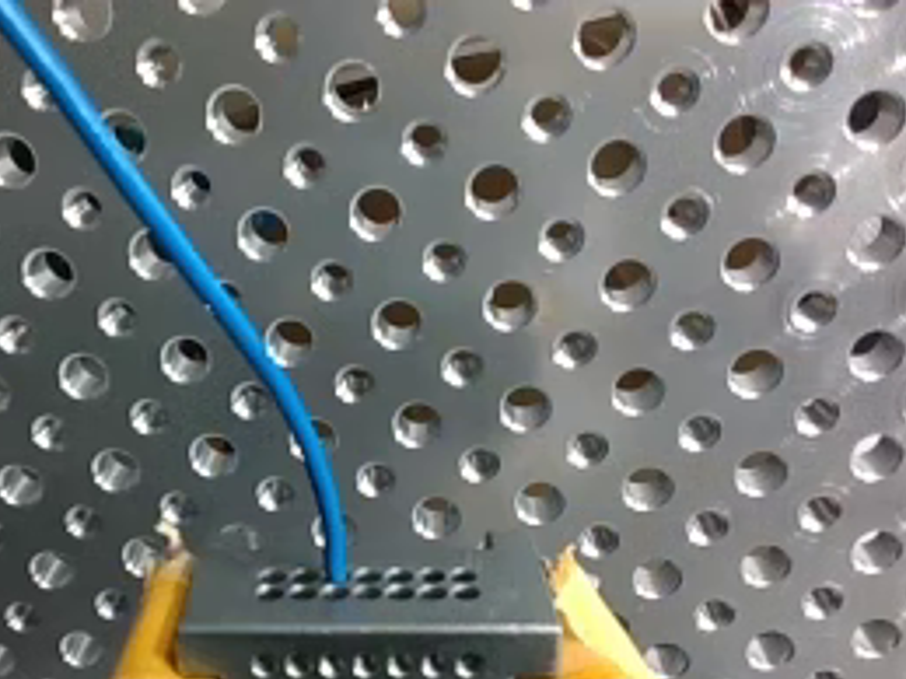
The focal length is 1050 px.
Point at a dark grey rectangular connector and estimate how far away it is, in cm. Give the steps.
Position in the image: (421, 638)
Edges: (180, 630), (557, 630)
Size in pixels = 557 − 180 = 377 px
True size ≈ 4.3 cm
Distance from the camera = focal length × true size / size in pixels = 1050 × 4.3 / 377 = 12.0 cm
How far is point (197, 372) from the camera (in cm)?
19.8
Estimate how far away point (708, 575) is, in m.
0.206
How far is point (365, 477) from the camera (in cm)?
20.4
